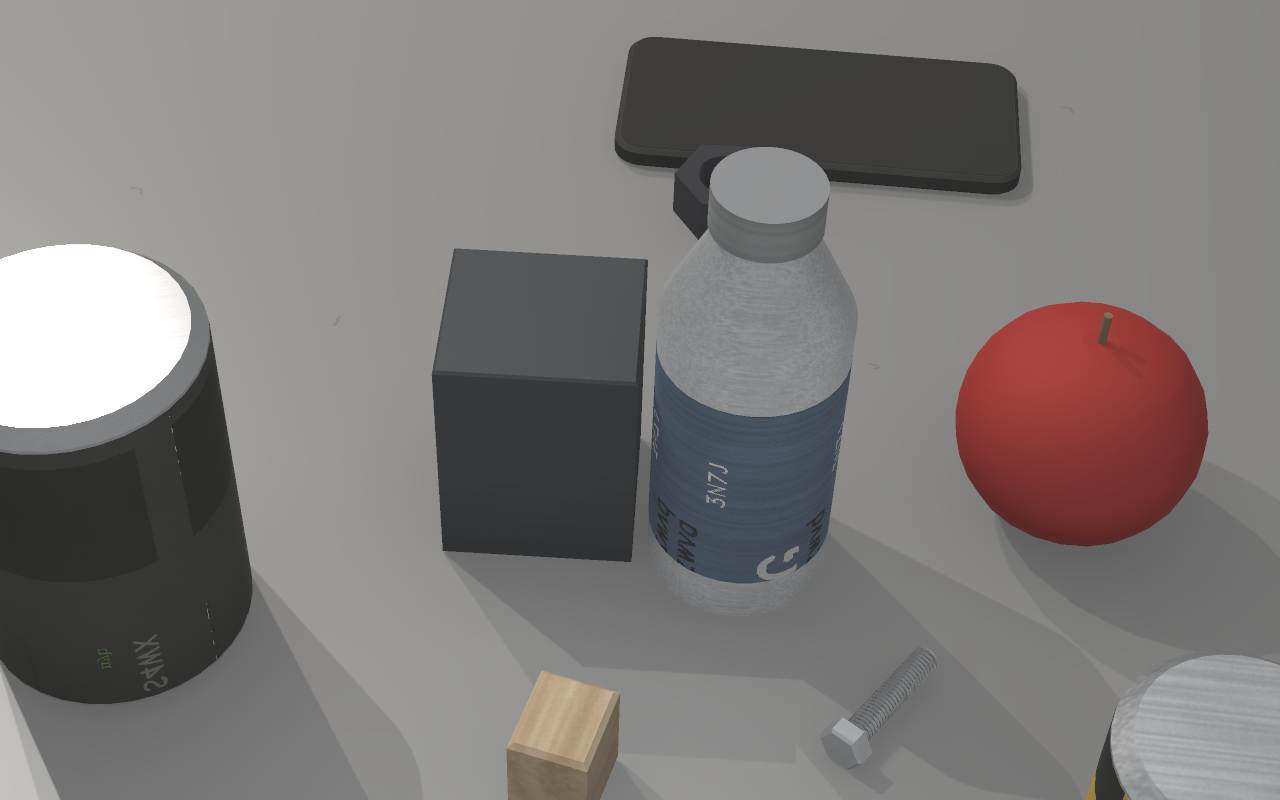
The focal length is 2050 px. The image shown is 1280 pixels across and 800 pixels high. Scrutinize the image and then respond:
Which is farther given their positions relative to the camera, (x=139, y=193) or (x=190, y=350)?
(x=139, y=193)

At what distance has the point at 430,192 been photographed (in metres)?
0.723

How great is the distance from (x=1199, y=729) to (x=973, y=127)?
37.4 centimetres

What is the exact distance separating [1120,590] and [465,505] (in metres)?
0.194

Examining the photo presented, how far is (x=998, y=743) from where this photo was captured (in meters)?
0.566

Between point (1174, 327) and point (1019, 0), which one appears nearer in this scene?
point (1174, 327)

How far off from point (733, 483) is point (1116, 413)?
0.110 metres

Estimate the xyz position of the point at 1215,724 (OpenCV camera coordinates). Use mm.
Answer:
(114, 64, 408)

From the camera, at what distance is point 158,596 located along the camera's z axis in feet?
1.763

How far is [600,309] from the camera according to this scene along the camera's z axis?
573 millimetres

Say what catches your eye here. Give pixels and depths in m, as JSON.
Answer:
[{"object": "can", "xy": [113, 480], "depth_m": 0.502}, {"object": "bottle", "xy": [750, 391], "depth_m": 0.528}]

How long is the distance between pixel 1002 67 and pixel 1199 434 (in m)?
0.230

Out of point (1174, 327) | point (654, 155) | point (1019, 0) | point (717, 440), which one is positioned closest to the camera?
point (717, 440)

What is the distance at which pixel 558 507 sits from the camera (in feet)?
1.937

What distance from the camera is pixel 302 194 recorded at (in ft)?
2.362

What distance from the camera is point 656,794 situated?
551 mm

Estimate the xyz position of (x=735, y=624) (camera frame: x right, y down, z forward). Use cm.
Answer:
(2.8, 6.5, 59.2)

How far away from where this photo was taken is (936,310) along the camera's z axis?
0.687 metres
